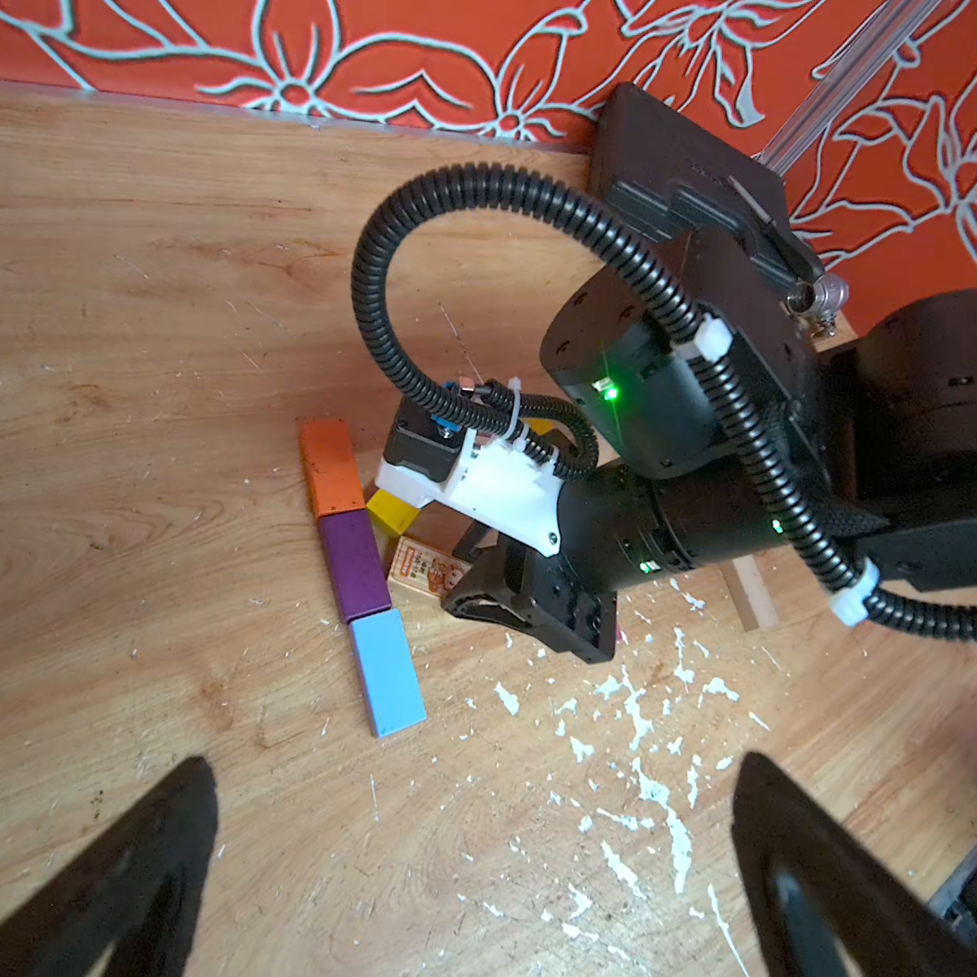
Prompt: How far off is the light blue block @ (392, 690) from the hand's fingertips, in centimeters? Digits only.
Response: 22.2

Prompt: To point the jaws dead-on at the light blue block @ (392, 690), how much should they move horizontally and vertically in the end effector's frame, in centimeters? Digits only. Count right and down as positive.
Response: (-4.6, 15.0)

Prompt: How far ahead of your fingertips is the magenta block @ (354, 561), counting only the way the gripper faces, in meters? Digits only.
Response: 0.207

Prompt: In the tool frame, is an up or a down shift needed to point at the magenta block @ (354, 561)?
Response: down

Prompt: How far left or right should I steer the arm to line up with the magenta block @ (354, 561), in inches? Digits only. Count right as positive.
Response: -2.8

